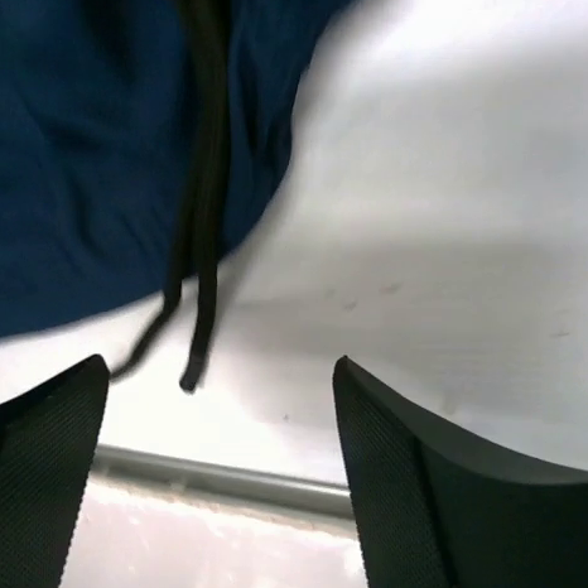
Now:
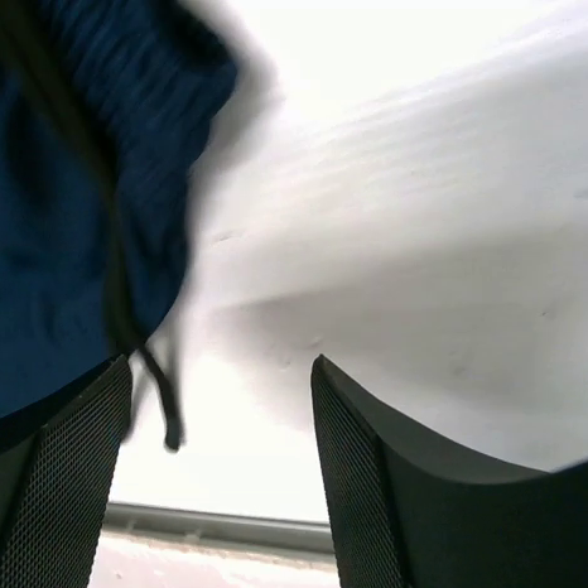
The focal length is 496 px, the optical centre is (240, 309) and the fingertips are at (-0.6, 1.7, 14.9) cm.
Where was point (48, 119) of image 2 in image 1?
out of view
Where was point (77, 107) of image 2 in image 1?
out of view
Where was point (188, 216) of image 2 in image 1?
[299, 102]
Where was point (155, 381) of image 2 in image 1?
[196, 312]
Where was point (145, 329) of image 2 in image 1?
[224, 246]
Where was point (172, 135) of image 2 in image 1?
out of view
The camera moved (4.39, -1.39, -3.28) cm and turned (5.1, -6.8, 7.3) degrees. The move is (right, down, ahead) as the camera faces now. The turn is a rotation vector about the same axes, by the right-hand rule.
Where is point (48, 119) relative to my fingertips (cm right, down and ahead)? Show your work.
Same point in image 1: out of view, so can't triangulate
Depth ≈ 14.4 cm
Right of the camera = (x − centre x) × depth / focal length = (48 − 240) × 14.4 / 496 = -5.6 cm
Down from the camera = (y − centre y) × depth / focal length = (119 − 309) × 14.4 / 496 = -5.5 cm
From the fingertips = (right, down, depth) − fingertips = (-5.6, -5.5, 14.4) − (-0.6, 1.7, 14.9) = (-5.0, -7.2, -0.5) cm
Between the fingers? no
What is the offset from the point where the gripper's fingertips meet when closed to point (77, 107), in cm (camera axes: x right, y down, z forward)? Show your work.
Same point in image 1: out of view, so can't triangulate
Depth ≈ 14.2 cm
Right of the camera = (x − centre x) × depth / focal length = (77 − 240) × 14.2 / 496 = -4.7 cm
Down from the camera = (y − centre y) × depth / focal length = (107 − 309) × 14.2 / 496 = -5.8 cm
From the fingertips = (right, down, depth) − fingertips = (-4.7, -5.8, 14.2) − (-0.6, 1.7, 14.9) = (-4.1, -7.5, -0.7) cm
Between the fingers? no
